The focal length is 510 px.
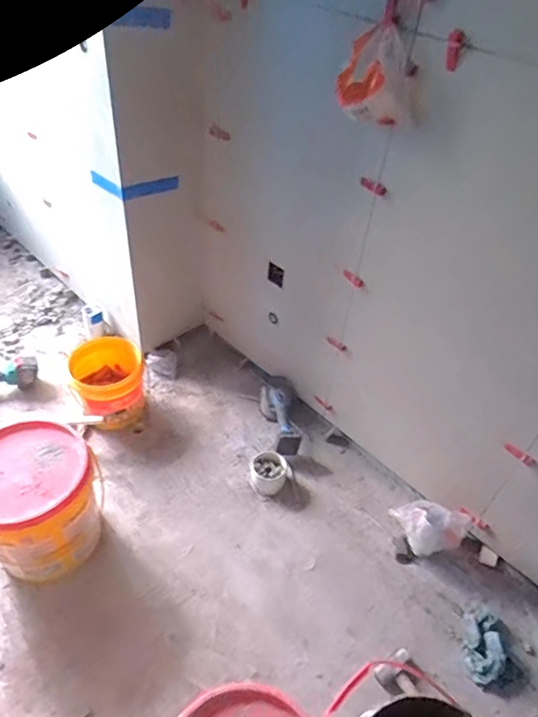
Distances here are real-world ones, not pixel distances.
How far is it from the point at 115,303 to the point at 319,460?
97.5 cm

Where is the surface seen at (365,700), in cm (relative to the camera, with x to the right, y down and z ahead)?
(23.5, 83.3, 122.9)

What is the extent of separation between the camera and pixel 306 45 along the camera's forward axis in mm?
1191

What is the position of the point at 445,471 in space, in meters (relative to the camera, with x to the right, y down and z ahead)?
(0.542, 0.348, 1.547)

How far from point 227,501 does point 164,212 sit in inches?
40.85

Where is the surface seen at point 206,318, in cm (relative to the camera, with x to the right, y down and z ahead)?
(-25.7, -16.3, 208.1)

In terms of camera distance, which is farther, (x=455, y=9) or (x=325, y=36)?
(x=325, y=36)

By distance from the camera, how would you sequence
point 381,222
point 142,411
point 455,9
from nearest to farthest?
point 455,9 → point 381,222 → point 142,411

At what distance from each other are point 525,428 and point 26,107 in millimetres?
1898

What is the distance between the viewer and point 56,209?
197.7 cm

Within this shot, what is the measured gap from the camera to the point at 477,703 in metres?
1.252

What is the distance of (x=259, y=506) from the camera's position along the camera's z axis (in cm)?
161.6

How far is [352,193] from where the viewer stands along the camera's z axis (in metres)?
1.307

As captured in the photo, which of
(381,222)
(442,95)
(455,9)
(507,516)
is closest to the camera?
(455,9)

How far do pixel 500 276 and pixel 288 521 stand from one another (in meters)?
0.942

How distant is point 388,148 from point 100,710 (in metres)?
1.484

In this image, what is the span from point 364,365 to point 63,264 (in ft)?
4.622

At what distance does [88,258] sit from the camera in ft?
6.460

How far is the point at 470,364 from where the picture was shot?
4.403 ft

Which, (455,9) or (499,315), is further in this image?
(499,315)

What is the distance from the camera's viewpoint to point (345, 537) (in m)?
1.561

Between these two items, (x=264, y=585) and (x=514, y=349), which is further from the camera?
(x=264, y=585)

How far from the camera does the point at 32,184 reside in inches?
78.58
